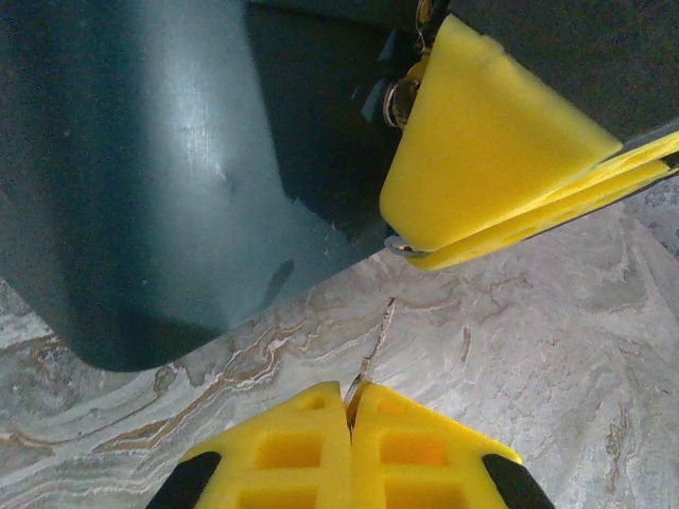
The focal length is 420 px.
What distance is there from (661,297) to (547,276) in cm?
21.6

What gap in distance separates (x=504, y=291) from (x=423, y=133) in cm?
24.7

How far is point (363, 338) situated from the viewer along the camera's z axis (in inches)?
7.82

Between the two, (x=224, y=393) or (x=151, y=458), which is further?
(x=224, y=393)

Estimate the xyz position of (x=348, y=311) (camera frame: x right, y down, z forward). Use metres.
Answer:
(0.006, 0.028, 0.204)

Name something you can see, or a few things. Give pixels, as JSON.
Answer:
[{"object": "key", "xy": [379, 337]}]

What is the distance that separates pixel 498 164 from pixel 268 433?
0.189ft

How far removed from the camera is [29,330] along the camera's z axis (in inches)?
5.09

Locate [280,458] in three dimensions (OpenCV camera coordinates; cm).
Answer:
(-1.0, 3.6, 7.3)

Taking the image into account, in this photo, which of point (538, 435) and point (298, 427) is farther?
point (538, 435)

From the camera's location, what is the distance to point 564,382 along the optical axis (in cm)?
26.5

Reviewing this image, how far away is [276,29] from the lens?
0.198 feet

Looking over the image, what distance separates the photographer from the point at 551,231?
15.25 inches

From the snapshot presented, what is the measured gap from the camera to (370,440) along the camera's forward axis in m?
0.068

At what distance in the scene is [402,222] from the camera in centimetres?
8.6

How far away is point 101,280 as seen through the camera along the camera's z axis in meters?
0.071

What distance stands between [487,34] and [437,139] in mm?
17
